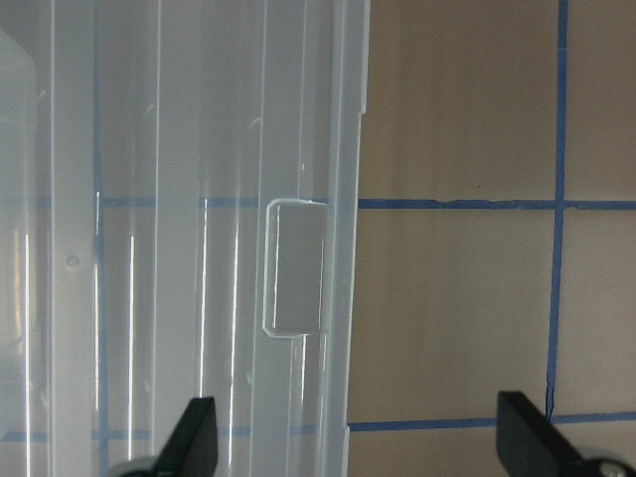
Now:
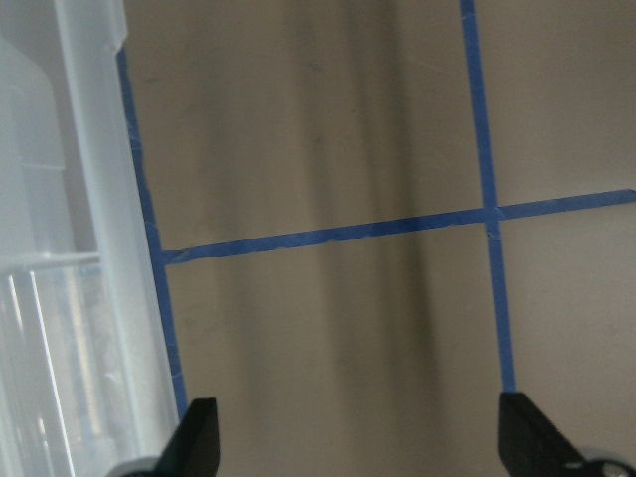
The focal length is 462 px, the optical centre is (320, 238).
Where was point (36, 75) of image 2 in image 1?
[30, 61]
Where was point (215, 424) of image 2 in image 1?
on the gripper
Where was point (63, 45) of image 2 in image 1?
[52, 43]
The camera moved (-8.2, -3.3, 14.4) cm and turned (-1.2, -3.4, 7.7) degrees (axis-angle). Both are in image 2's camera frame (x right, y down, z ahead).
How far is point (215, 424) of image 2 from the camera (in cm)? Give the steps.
Match in image 1: it moves with the camera, so can't triangulate
Depth ≈ 14.3 cm
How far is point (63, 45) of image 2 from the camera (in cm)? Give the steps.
Match in image 1: (52, 43)
Lens distortion: small
Corrected for the turn = (52, 43) rotated by (1.2, 3.4, -7.7) degrees = (62, 73)
Shift in y = 73 - 45 = 28 px
Pixels from centre = 73 - 238 = -165 px
Depth = (focal length × move down - pixels from centre × move ahead) / shift = (462 × (-3.3) - (-165) × 14.4) / 28 = (-1524.6 - (-2376)) / 28 = 851.4 / 28 = 30.4 cm
